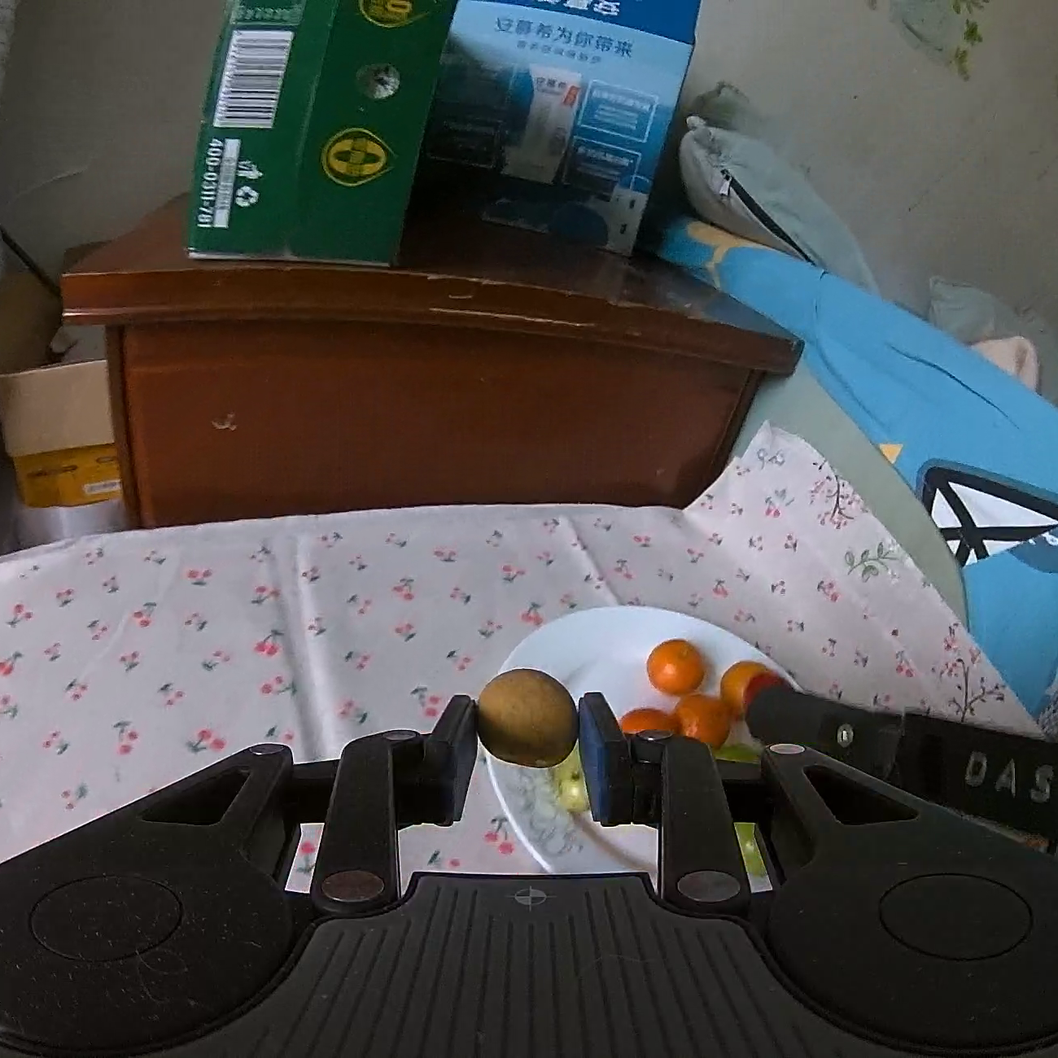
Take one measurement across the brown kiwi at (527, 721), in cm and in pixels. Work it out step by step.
True span ≈ 2.4 cm
Endpoints: (527, 669), (527, 766)
Apparent span = 766 - 669 = 97 px
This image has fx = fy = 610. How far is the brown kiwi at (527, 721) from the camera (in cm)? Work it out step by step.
Distance from the camera = focal length * true span / apparent span = 610 * 2.4 / 97 = 15.1 cm
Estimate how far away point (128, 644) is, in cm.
26.3
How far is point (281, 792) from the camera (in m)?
0.083
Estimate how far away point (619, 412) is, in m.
0.414
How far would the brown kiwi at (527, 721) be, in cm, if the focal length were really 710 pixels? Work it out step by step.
Distance from the camera = focal length * true span / apparent span = 710 * 2.4 / 97 = 17.6 cm
